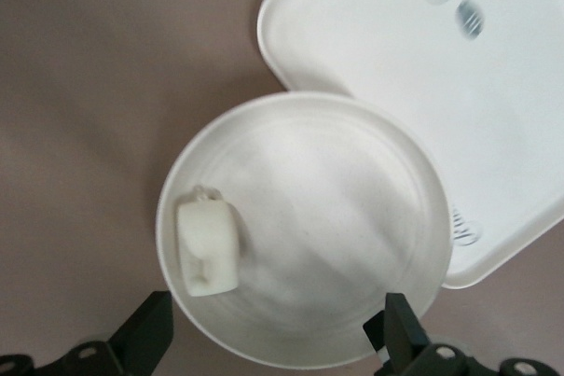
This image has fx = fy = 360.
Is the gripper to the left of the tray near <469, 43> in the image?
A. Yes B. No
A. Yes
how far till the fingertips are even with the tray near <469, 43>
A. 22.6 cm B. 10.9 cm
B. 10.9 cm
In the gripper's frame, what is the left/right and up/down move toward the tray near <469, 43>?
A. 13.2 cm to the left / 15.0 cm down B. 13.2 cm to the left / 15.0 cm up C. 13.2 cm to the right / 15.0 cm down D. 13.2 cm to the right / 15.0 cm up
D. 13.2 cm to the right / 15.0 cm up
